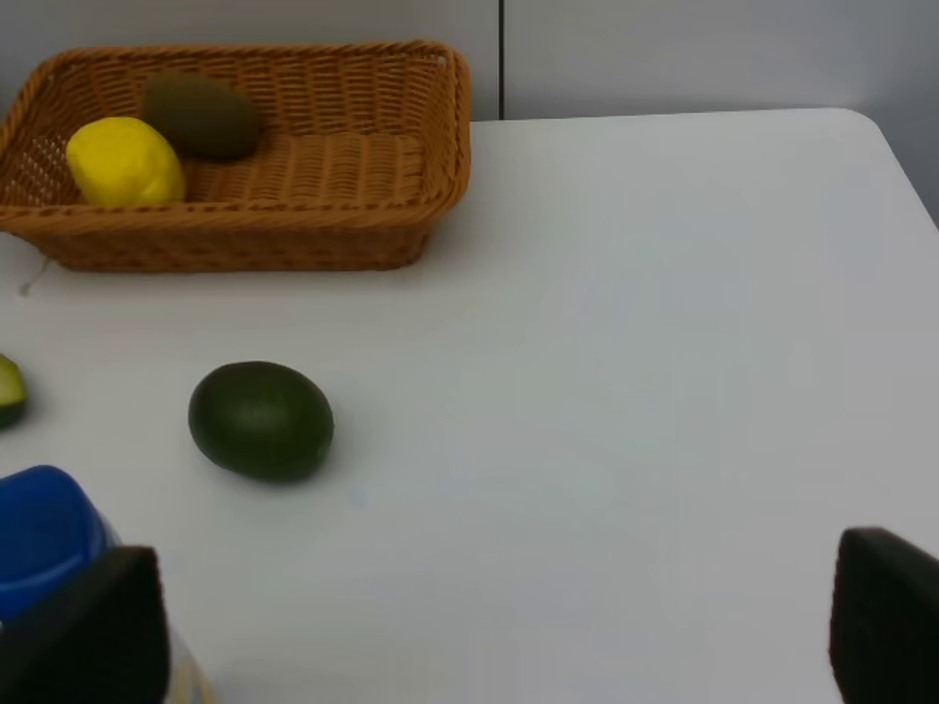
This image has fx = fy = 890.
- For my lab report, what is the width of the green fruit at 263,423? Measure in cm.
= 7.2
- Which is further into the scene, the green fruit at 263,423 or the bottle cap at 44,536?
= green fruit
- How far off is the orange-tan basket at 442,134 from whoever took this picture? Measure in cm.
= 60.1
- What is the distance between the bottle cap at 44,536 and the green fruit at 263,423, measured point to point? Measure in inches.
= 7.1
